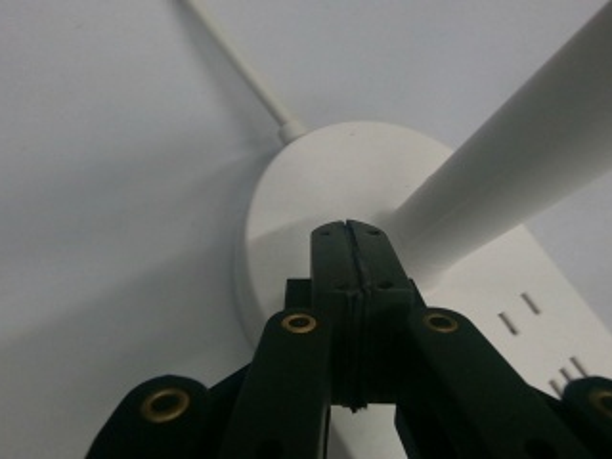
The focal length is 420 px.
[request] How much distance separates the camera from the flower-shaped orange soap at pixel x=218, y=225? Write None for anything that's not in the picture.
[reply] None
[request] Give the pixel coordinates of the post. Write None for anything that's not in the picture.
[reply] x=532, y=134
